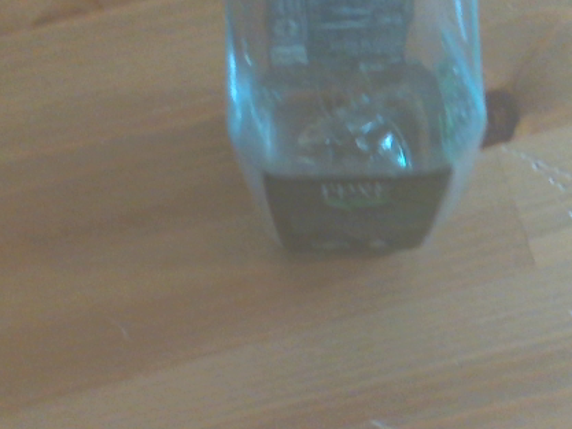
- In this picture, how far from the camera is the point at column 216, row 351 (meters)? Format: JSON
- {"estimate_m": 0.300}
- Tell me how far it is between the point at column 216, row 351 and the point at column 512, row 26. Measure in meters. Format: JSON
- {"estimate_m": 0.167}
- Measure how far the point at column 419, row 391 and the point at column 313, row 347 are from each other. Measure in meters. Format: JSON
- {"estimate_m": 0.040}
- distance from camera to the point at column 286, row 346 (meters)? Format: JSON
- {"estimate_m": 0.299}
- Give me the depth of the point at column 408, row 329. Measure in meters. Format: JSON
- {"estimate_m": 0.297}
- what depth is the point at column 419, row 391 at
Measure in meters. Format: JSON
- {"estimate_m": 0.292}
